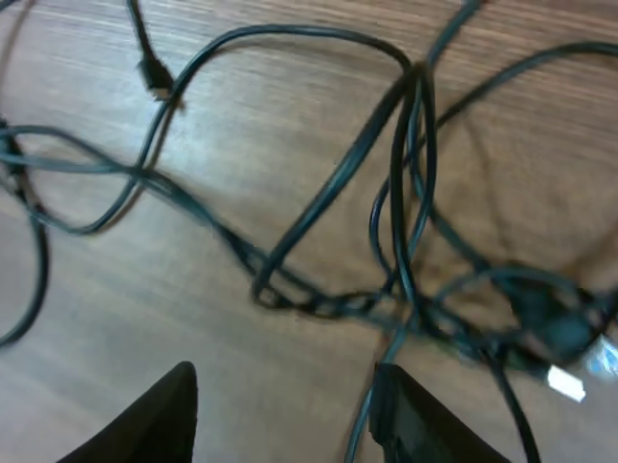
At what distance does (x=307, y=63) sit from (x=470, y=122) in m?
0.07

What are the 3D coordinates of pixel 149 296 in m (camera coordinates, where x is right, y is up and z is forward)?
(-0.076, -0.031, 0.196)

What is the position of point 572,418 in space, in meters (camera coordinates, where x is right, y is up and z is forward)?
(0.095, -0.068, 0.155)

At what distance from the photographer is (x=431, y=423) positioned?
0.218ft

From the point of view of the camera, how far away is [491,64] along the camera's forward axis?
162mm

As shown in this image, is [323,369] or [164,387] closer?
[164,387]

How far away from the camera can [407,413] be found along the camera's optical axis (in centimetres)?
7.4

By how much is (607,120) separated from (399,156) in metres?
0.07

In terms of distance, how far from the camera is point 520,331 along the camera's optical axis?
0.520ft

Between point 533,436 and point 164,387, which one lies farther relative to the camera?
point 533,436

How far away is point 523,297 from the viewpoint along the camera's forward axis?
0.519ft

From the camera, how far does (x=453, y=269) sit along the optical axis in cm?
16.5

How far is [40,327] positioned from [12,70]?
140mm

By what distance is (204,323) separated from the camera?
7.45 inches

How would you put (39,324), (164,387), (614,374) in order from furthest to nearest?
(39,324) → (614,374) → (164,387)

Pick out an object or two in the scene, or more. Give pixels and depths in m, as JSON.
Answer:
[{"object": "tighter twist", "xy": [326, 306], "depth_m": 0.176}]

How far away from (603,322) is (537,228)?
0.129 feet

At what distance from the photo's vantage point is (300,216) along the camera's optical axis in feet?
0.58
